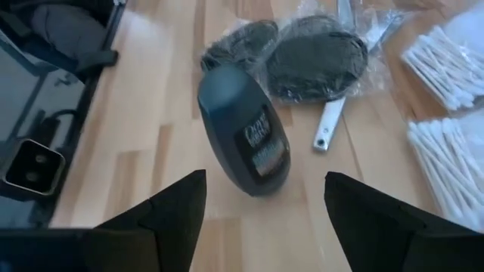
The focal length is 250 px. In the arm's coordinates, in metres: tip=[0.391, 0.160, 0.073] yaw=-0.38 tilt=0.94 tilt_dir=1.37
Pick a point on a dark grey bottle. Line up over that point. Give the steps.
Dark grey bottle: at (247, 138)
Going straight down, the gripper lands at: (284, 223)
Error right in the image: about -0.009 m
Error up in the image: about 0.023 m
Image right, in the arm's axes = (cos(yaw), sin(yaw)) = (cos(-0.38), sin(-0.38)) = (0.929, -0.371)
Image up, in the arm's axes = (-sin(yaw), cos(yaw)) = (0.371, 0.929)
Move = error right * image right + error up * image up = -0.009 * (0.929, -0.371) + 0.023 * (0.371, 0.929) = (0.000, 0.025) m
Target = tip + move = (0.391, 0.160) + (0.000, 0.025) = (0.391, 0.185) m
Distance to move = sqrt(0.000^2 + 0.025^2) = 0.025 m
Lined up already (within 0.02 m)? 0.025 >= 0.02, so no
